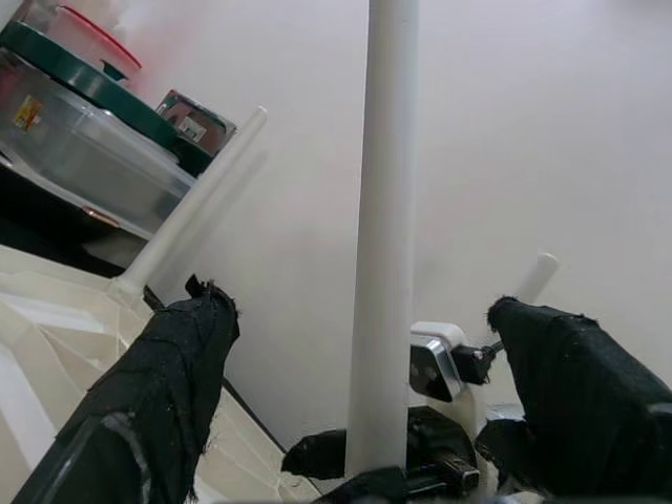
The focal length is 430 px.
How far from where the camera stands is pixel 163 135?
739 mm

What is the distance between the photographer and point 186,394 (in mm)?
70

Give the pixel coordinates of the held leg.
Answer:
[383,230]

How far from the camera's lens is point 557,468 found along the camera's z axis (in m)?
0.08

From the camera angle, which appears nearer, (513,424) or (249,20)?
(513,424)

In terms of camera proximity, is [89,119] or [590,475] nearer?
[590,475]

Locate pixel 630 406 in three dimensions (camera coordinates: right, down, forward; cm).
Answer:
(4.3, 2.4, 6.4)

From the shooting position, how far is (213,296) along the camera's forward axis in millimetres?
95

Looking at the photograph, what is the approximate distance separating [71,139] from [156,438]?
702 mm

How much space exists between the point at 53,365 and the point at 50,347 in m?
0.03

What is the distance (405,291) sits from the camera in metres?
0.14

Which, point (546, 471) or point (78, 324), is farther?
point (78, 324)

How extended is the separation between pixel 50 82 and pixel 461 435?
76.0 centimetres

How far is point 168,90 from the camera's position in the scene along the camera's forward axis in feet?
2.93

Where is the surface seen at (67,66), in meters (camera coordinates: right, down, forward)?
(-0.417, -0.280, 0.649)

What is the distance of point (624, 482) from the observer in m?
0.06

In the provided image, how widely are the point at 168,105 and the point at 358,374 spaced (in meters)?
0.85

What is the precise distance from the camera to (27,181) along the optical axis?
24.17 inches
